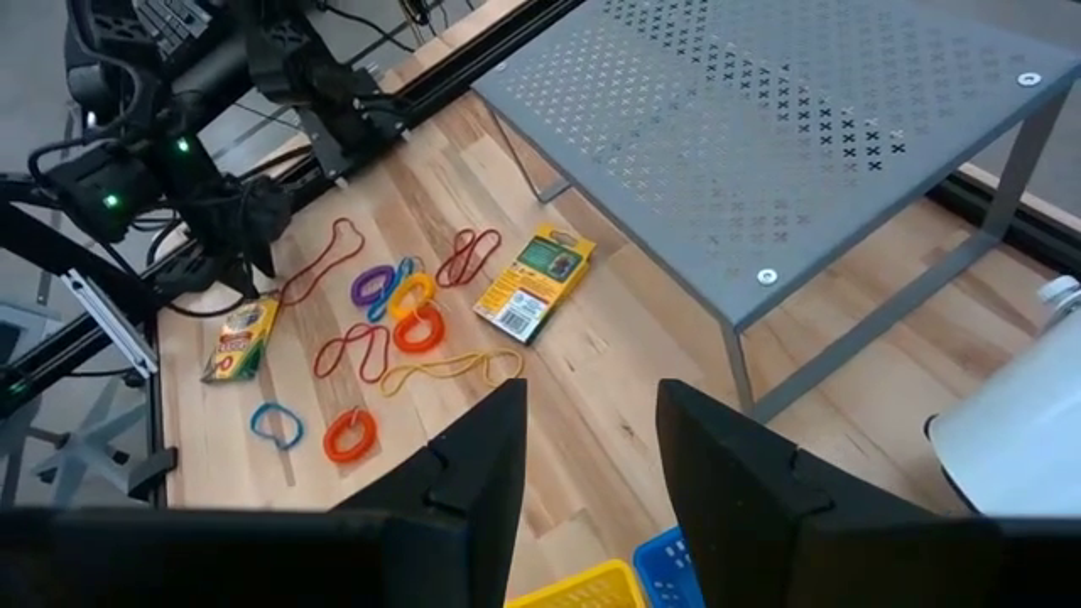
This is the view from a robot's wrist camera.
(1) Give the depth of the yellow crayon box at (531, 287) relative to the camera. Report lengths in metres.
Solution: 0.514
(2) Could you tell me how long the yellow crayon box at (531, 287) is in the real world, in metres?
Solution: 0.115
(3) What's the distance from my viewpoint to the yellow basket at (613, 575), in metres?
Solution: 0.324
